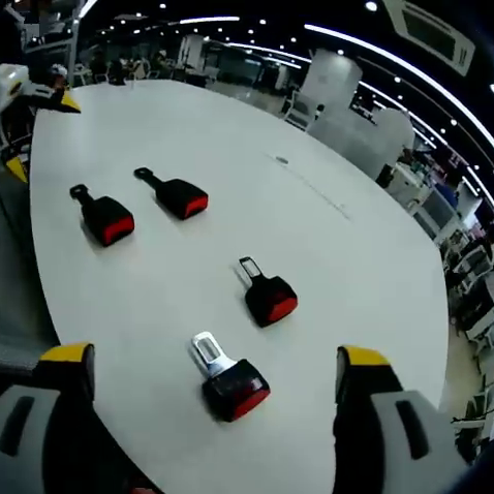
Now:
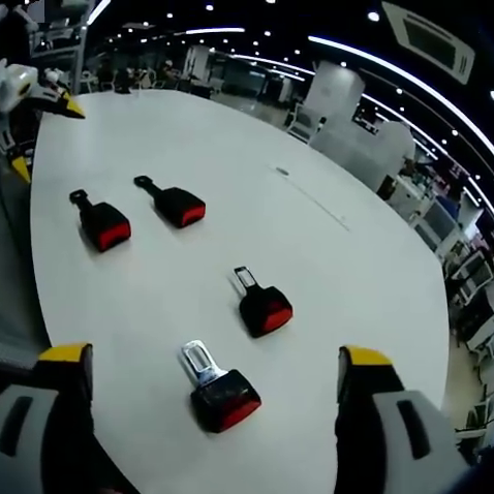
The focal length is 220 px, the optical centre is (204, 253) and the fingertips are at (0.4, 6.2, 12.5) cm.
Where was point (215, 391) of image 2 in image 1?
[226, 382]
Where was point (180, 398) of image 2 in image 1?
[191, 389]
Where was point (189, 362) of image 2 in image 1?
[199, 353]
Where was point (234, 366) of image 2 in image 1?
[242, 356]
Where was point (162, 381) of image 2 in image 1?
[171, 374]
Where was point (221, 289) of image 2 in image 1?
[227, 280]
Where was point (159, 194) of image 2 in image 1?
[161, 186]
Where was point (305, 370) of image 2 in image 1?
[311, 359]
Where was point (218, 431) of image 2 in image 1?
[230, 420]
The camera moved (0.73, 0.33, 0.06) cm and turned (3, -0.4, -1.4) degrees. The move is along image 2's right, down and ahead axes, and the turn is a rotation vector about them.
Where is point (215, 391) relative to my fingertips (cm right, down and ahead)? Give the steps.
In image 1: (226, 382)
Lens distortion: significant, but it mostly cancels in the depth
With the camera's turn undone = (226, 382) rotated by (-3, 0.4, 1.4) degrees = (225, 399)
Parallax in x = 225 − 215 = 10 px
Pixels from centre = 225 − 204 = 21 px
Depth = (focal length × move right − pixels from centre × move ahead) ÷ parallax = (220 × 0.73 − 21 × 0.06) ÷ 10 = (160.6 − 1.26) ÷ 10 = 159.34 ÷ 10 = 15.9 cm
Right of the camera ≈ 1.0 cm
Down from the camera ≈ 11.7 cm
Offset = (right, down, depth) − fingertips = (1.0, 11.7, 15.9) − (0.4, 6.2, 12.5) = (0.6, 5.5, 3.4) cm
Between the fingers? no
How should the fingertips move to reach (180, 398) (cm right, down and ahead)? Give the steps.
In image 1: (191, 389)
Lens distortion: too large to triangulate
Depth by eye ≈ 16.5 cm
Right of the camera ≈ -2.1 cm
Down from the camera ≈ 13.0 cm
Offset = (right, down, depth) − fingertips = (-2.1, 13.0, 16.5) − (0.4, 6.2, 12.5) = (-2.5, 6.8, 4.0) cm
Between the fingers? no
